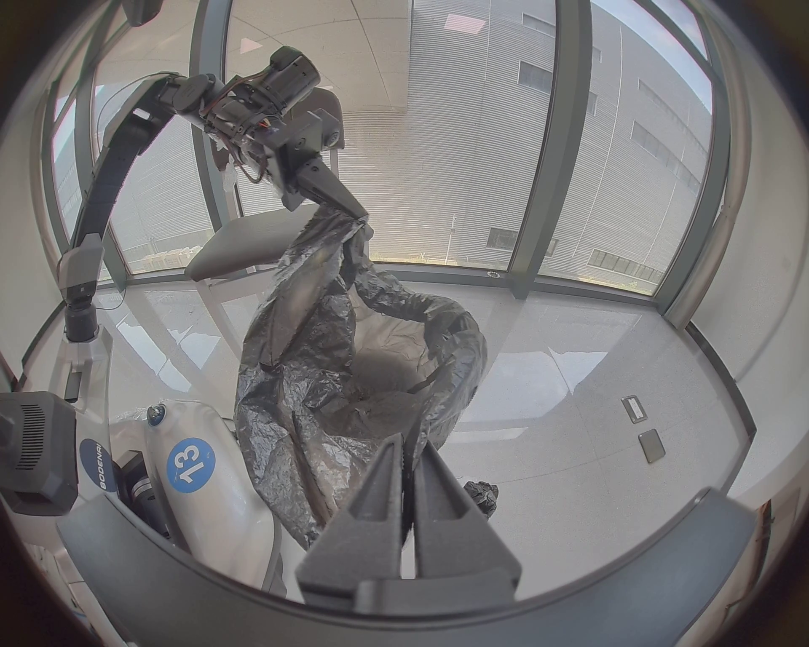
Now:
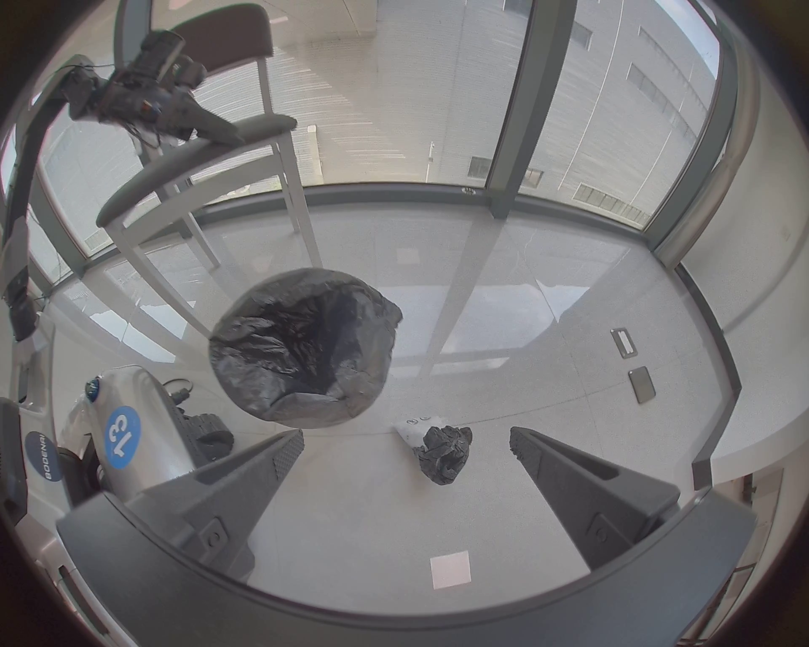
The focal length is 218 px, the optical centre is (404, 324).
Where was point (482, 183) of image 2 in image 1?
[505, 266]
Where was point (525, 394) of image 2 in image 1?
[542, 459]
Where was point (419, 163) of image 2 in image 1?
[451, 249]
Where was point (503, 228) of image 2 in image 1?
[523, 308]
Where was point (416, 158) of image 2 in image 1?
[449, 244]
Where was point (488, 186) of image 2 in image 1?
[511, 268]
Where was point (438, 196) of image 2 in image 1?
[467, 278]
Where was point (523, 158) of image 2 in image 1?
[540, 246]
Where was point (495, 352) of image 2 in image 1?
[516, 422]
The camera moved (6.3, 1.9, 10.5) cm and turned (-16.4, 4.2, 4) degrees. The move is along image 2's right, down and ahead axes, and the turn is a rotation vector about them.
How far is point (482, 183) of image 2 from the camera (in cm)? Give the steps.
In image 1: (505, 266)
Lens distortion: too large to triangulate
Depth by eye: about 90.3 cm
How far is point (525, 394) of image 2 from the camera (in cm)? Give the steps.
In image 1: (542, 459)
Lens distortion: too large to triangulate
Depth by eye: about 48.3 cm
